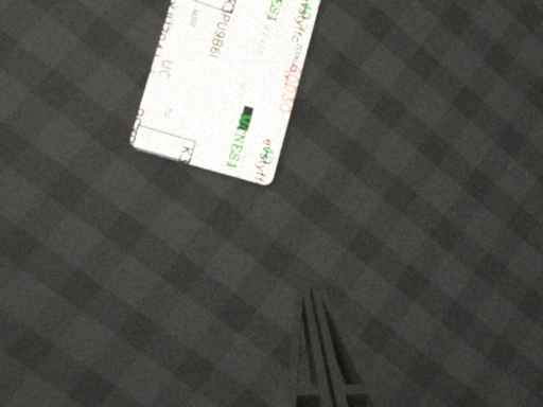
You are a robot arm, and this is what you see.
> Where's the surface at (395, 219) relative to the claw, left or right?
right
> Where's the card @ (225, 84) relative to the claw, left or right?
left
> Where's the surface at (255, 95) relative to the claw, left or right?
left
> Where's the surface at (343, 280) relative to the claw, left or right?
right
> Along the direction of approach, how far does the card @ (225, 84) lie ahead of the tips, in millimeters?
66 mm
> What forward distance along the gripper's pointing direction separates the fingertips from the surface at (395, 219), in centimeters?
5.1 cm
